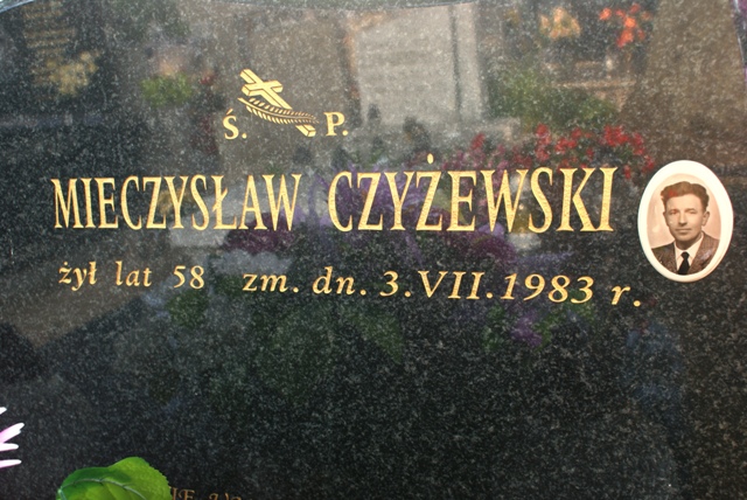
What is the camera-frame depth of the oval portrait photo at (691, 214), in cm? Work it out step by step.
Edges: (685, 159), (685, 282)
Actual span across the line of sight ~ 11.3 cm
Span in pixels = 282 - 159 = 123 px
Focal length ~ 870 px
Depth = focal length * actual span / span in pixels = 870 * 11.3 / 123 = 79.9 cm
